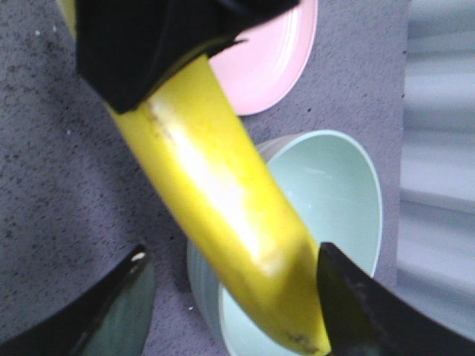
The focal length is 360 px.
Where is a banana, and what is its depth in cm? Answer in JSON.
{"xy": [194, 148], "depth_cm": 12.2}
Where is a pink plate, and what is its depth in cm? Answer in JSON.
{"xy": [260, 70], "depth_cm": 33.4}
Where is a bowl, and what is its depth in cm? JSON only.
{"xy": [322, 170], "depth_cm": 34.6}
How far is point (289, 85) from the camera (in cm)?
33.6
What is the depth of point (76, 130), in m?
0.242
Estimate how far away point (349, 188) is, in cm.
34.8
